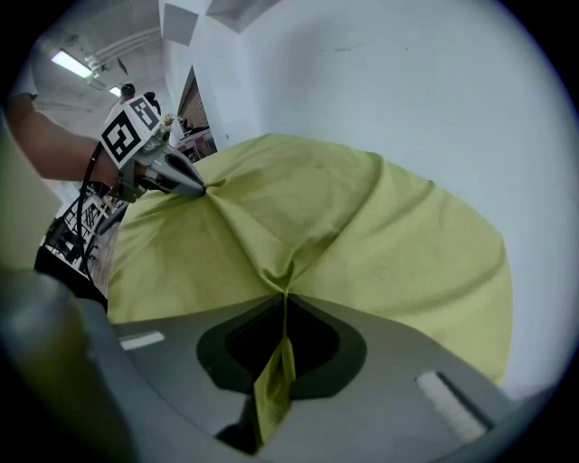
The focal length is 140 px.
nearest to cam (the spot at (182, 214)|the tablecloth at (362, 234)) ... the tablecloth at (362, 234)
the spot at (321, 240) depth (from camera) ... 0.153 meters
closer to camera (the spot at (218, 225) vs the spot at (261, 183)) ... the spot at (218, 225)
depth separation the spot at (310, 290) to the spot at (270, 102) ... 0.389 meters
3D distance between the spot at (218, 225) and the tablecloth at (362, 234) ... 0.194 meters
the spot at (373, 170) camera depth ... 0.233 meters
